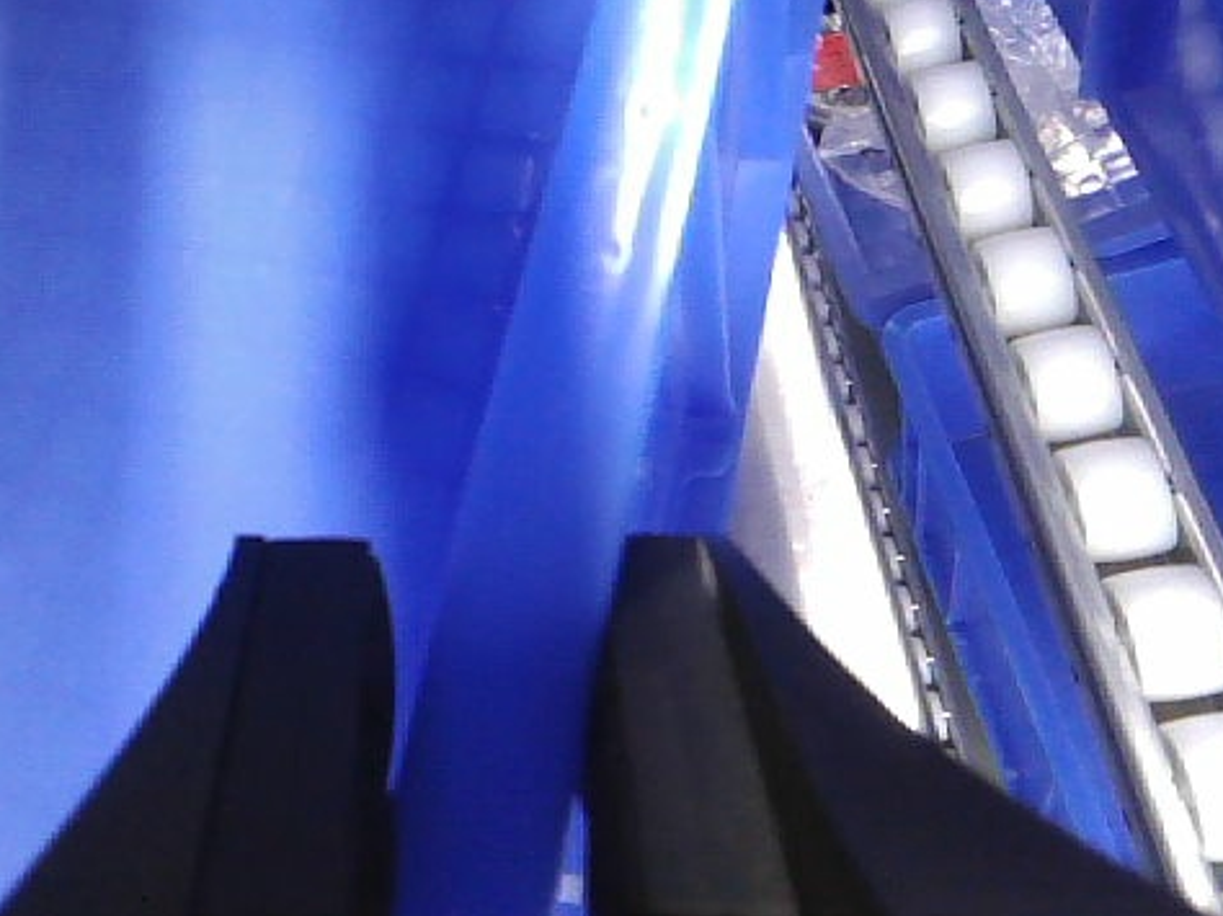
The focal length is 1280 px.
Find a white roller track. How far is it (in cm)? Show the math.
Pixel: (1041, 318)
Opposite edges: (1016, 230), (1041, 330)
Size in pixels = sqrt((1041 - 1016)^2 + (330 - 230)^2) = 103 px
Physical size: about 3.2 cm
Depth = focal length * physical size / size in pixels = 1280 * 3.2 / 103 = 39.8 cm
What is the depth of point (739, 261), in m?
0.278
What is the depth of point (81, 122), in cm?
34.0
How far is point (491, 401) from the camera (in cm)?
11.0
